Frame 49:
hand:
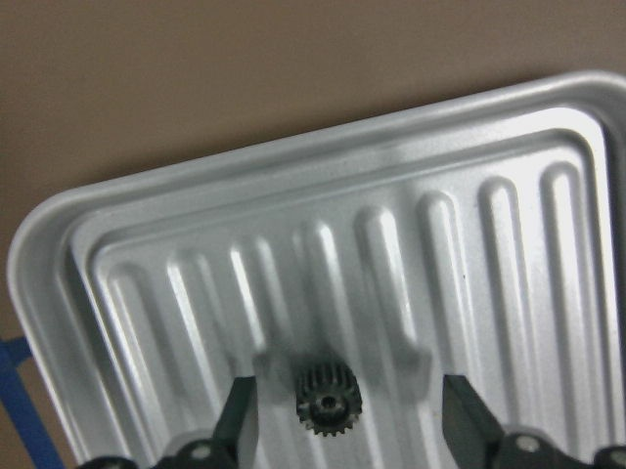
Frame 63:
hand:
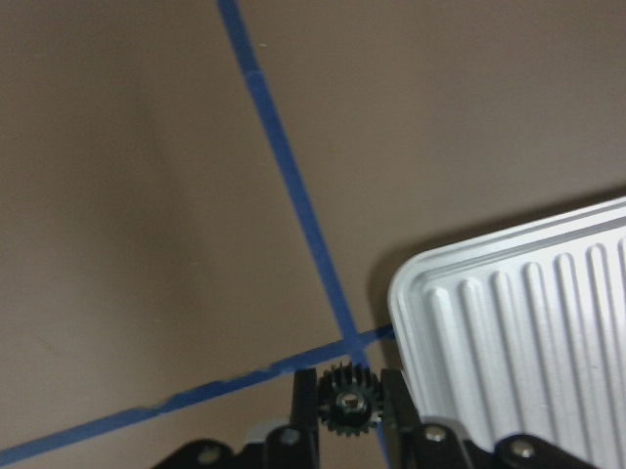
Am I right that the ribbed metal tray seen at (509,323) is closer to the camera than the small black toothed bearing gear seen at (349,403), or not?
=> No.
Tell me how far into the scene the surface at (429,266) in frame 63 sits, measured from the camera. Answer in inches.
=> The surface at (429,266) in frame 63 sits about 11 inches away.
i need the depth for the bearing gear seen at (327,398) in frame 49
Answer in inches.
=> Roughly 6 inches from the viewpoint.
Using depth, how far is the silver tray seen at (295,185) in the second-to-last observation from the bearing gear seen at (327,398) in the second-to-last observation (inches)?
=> Estimated: 3 inches.
